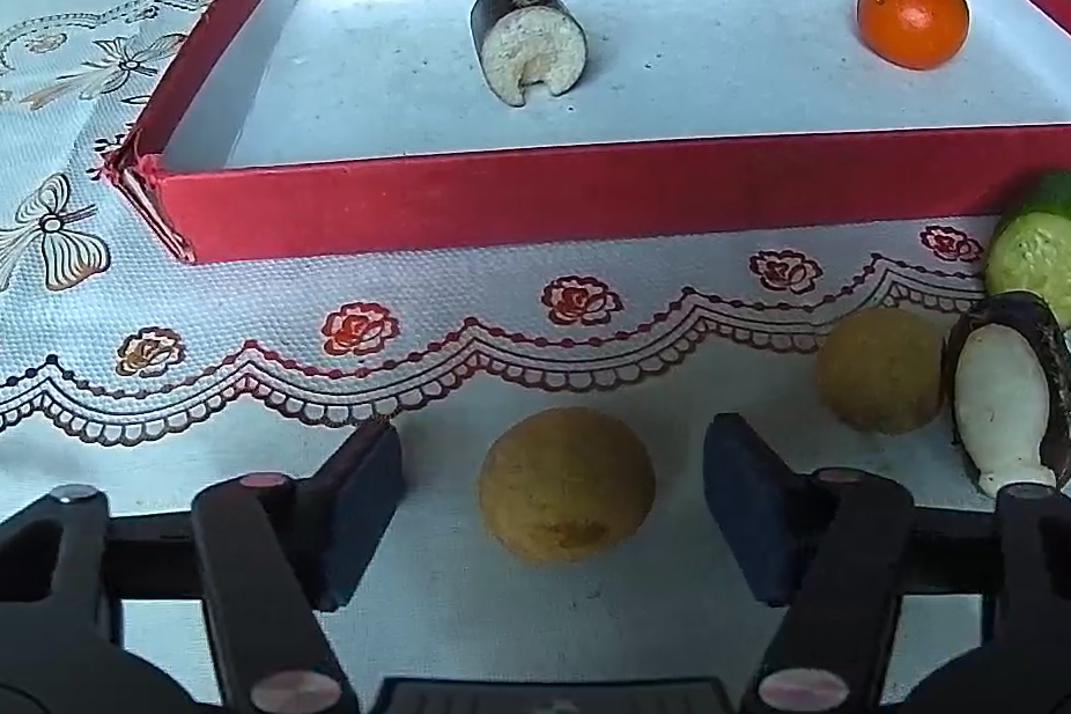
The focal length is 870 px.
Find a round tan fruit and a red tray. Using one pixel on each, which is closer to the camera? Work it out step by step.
Round tan fruit: pixel (568, 486), depth ~ 14.3 cm
Red tray: pixel (678, 203), depth ~ 21.8 cm
Depths: 14.3 < 21.8
Closer to the camera: round tan fruit
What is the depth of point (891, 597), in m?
0.073
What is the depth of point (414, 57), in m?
0.315
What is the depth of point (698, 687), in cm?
6.1
